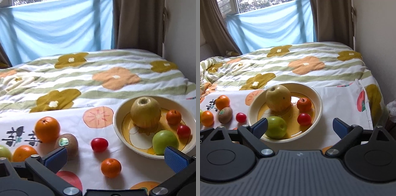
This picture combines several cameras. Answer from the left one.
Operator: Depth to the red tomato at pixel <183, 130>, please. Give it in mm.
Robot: about 312 mm
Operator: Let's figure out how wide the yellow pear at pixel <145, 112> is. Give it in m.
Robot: about 0.070 m
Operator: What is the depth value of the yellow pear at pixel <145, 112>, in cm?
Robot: about 31.9 cm
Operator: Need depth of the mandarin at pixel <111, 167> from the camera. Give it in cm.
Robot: about 25.0 cm
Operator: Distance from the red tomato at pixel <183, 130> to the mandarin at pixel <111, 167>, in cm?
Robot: about 18.0 cm
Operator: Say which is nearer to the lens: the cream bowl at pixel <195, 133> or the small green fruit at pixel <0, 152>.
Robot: the small green fruit
